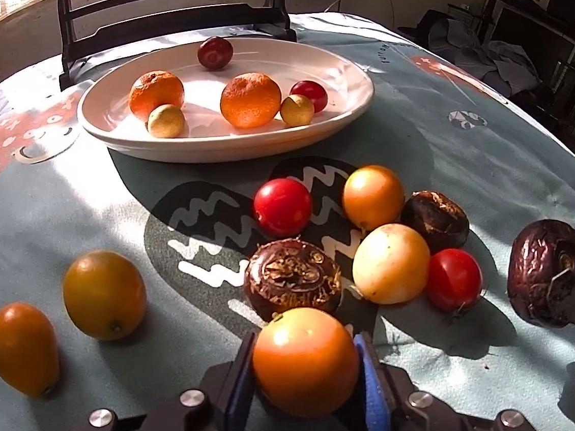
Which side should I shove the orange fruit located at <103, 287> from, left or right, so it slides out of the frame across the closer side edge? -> Right
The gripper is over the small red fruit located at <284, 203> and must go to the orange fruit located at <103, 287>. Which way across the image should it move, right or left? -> Left
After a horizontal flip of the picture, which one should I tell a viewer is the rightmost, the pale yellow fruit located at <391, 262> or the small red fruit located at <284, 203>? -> The small red fruit
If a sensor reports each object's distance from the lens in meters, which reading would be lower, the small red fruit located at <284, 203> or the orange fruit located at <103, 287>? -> The orange fruit
